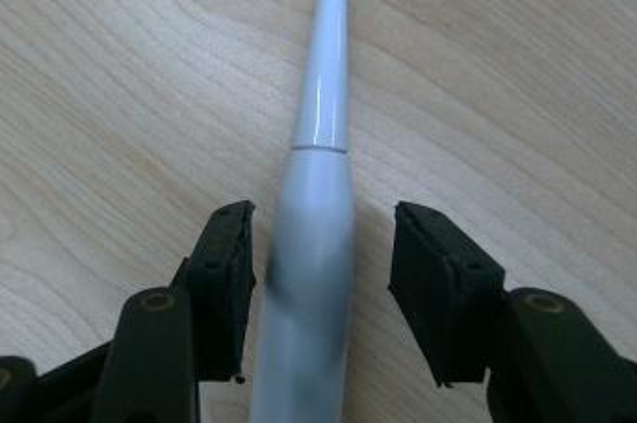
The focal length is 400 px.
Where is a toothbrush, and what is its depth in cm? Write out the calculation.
Pixel: (314, 199)
Edges: (278, 206), (353, 212)
Size in the image = √((353 − 278)² + (212 − 206)²) = 75 px
Actual size ≈ 1.7 cm
Distance = focal length × actual size / size in the image = 400 × 1.7 / 75 = 9.1 cm
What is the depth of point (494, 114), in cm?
12.0
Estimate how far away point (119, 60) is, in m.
0.12
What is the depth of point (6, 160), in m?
0.13
